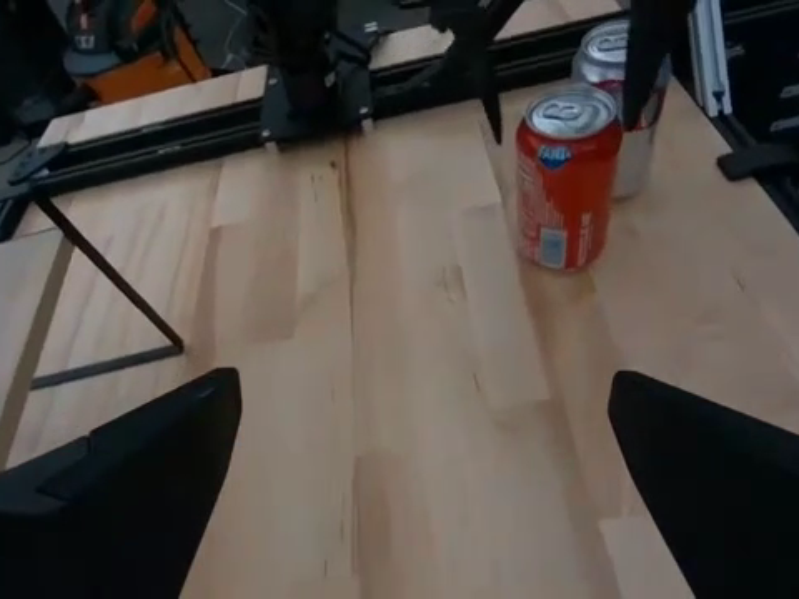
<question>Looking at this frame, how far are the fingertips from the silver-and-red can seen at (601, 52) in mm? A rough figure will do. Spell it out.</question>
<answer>three hundred forty-seven millimetres</answer>
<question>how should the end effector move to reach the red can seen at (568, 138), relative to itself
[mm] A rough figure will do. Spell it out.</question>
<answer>right by one hundred one millimetres / up by thirty-nine millimetres / forward by two hundred forty millimetres</answer>
